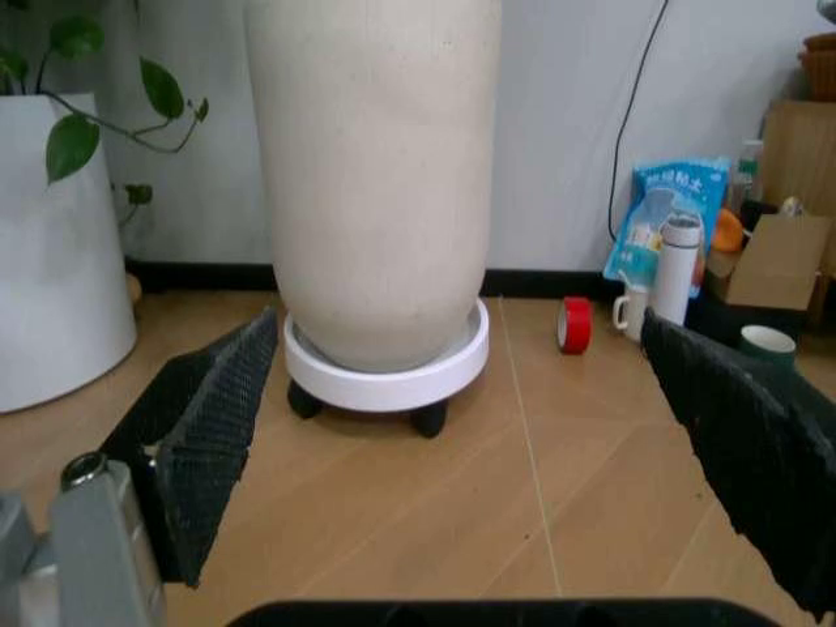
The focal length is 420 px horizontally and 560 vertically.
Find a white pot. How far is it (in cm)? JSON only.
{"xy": [372, 90], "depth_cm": 52.6}
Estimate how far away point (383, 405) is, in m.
0.655
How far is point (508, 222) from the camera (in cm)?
109.6
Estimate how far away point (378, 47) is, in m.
0.512
